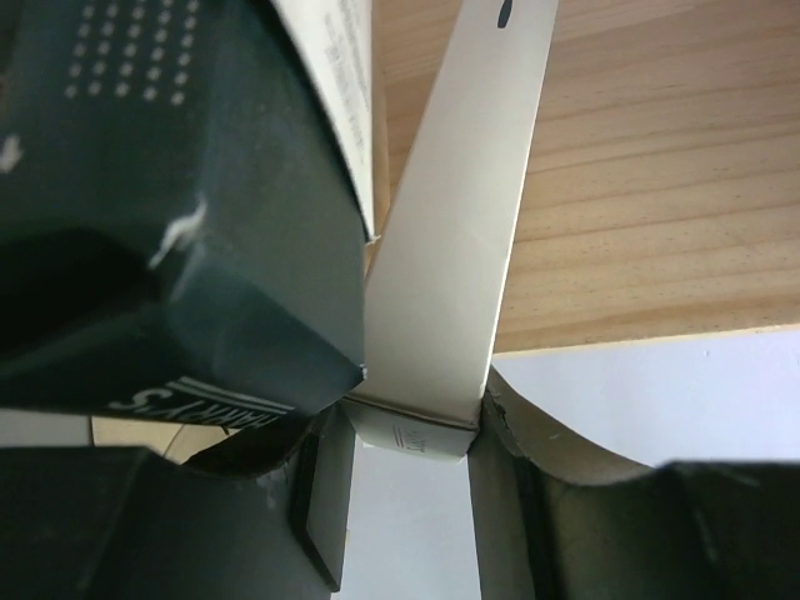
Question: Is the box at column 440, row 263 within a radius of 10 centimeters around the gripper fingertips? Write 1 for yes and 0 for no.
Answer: 1

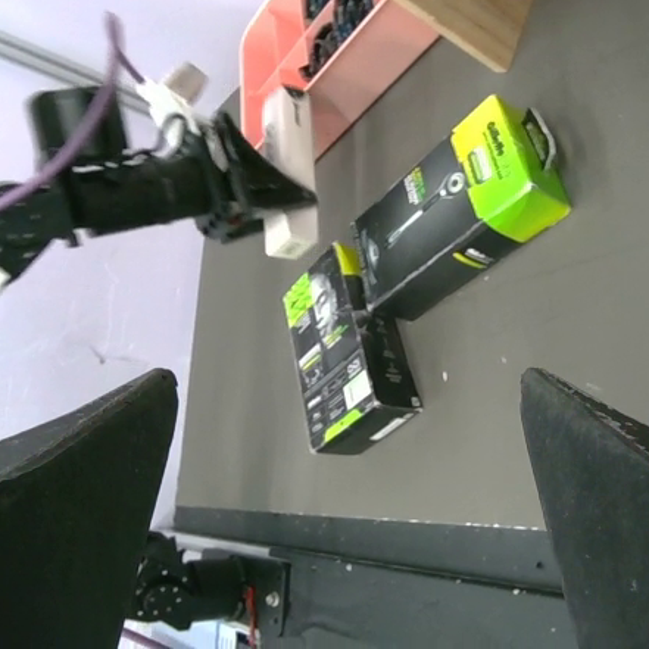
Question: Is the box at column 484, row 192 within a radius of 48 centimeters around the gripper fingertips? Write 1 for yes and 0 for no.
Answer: 1

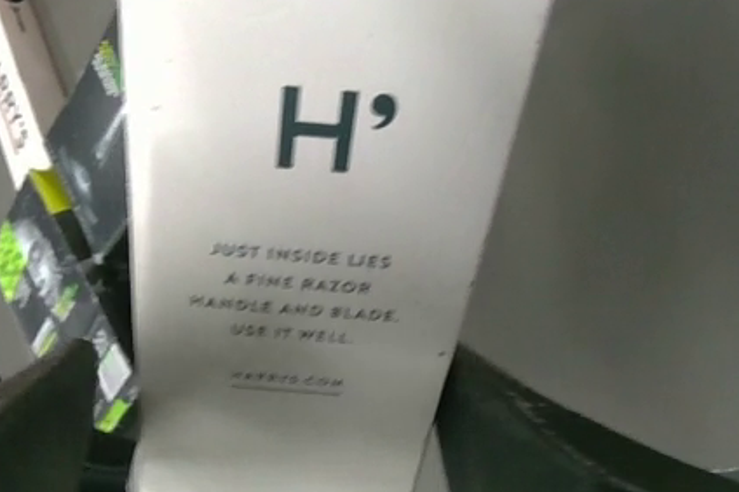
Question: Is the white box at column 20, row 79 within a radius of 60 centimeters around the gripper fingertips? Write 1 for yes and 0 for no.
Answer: 1

